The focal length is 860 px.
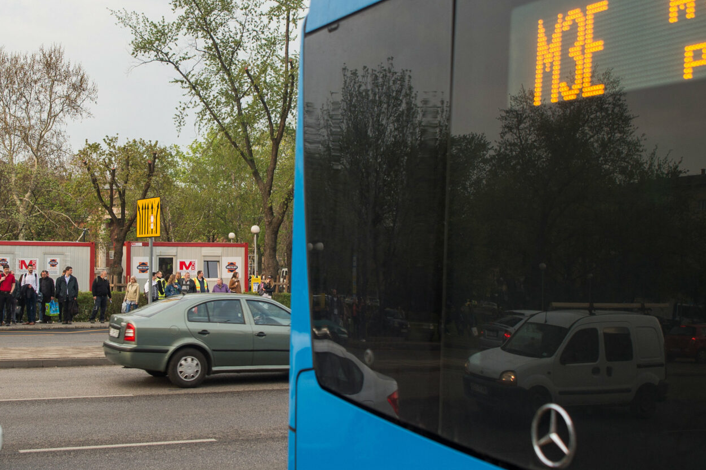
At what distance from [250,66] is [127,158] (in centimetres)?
815

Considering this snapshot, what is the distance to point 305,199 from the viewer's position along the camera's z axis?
10.4 feet

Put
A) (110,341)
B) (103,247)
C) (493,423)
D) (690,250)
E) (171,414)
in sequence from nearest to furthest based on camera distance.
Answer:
1. (690,250)
2. (493,423)
3. (171,414)
4. (110,341)
5. (103,247)

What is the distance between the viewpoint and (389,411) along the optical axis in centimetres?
251

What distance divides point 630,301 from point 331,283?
4.48 ft

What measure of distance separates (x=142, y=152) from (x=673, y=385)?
4044cm

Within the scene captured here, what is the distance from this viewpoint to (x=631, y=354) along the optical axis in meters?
1.72

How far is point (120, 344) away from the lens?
13.3 meters

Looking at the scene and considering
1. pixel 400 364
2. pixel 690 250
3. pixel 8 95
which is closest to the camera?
pixel 690 250

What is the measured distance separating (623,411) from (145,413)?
996cm

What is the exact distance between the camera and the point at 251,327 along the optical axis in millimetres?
13938

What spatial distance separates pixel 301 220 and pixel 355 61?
684 millimetres

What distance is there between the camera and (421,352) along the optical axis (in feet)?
7.83

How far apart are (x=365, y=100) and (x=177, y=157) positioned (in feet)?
221

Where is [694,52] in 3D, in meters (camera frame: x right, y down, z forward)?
(0.62, -0.34, 1.67)

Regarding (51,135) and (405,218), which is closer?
(405,218)

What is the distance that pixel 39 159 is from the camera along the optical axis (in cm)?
5080

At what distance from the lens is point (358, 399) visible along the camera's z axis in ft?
8.88

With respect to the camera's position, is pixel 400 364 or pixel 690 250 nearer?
pixel 690 250

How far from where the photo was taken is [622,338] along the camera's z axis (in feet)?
5.71

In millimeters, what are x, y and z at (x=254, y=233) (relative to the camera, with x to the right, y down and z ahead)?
(-6067, -138, 52517)

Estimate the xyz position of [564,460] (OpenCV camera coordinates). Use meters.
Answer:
(0.43, 0.46, 1.87)

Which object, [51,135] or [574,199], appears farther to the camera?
[51,135]
